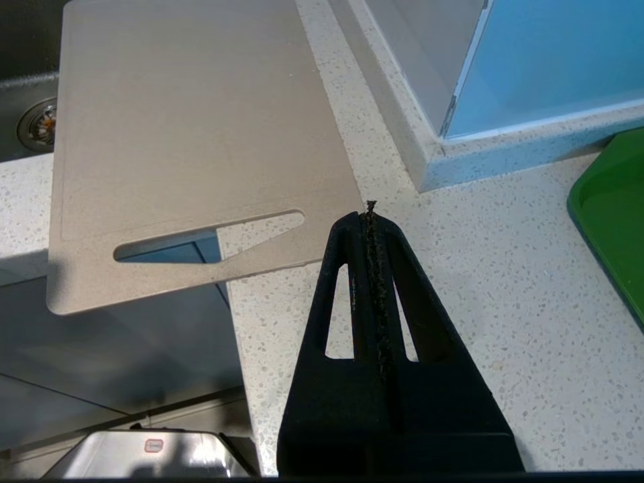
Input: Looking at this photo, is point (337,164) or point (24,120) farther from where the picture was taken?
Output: Point (24,120).
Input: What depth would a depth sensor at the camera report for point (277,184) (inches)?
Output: About 14.6 inches.
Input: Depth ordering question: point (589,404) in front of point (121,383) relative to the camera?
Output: Yep.
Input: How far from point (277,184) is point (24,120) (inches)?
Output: About 22.4 inches.
